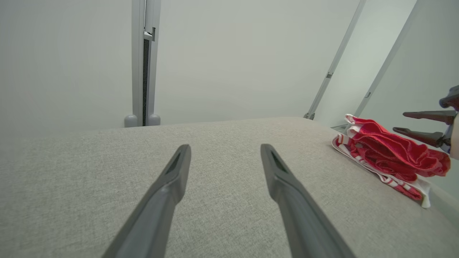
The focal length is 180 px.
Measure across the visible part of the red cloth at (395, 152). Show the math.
Real span ~ 7.0 cm
Edge pixels: (387, 173), (403, 137)
Span in the image = sqrt((403 - 387)**2 + (173 - 137)**2) = 39 px
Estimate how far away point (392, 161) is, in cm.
30.0
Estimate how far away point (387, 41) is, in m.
0.95
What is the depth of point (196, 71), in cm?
62.6
